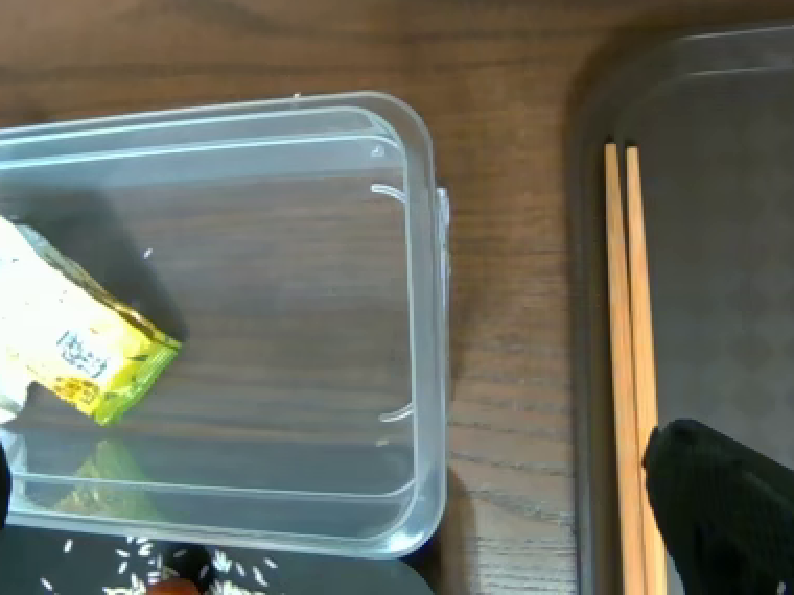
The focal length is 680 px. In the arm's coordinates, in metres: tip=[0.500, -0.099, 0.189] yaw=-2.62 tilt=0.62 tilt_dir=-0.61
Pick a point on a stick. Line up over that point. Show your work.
Stick: at (642, 312)
Going straight down, the gripper lands at: (424, 376)
Error right in the picture ~ 0.068 m
Error up in the picture ~ 0.016 m
Picture right, in the arm's axes = (cos(yaw), sin(yaw)) = (cos(-2.62), sin(-2.62)) = (-0.867, -0.498)
Picture up, in the arm's axes = (-sin(yaw), cos(yaw)) = (0.498, -0.867)
Move = error right * picture right + error up * picture up = 0.068 * (-0.867, -0.498) + 0.016 * (0.498, -0.867) = (-0.051, -0.048) m
Goal = tip + move = (0.500, -0.099) + (-0.051, -0.048) = (0.449, -0.147) m
Distance to move = sqrt((-0.051)**2 + (-0.048)**2) = 0.070 m
Lined up before moving (within 0.02 m)? 0.070 >= 0.02, so no
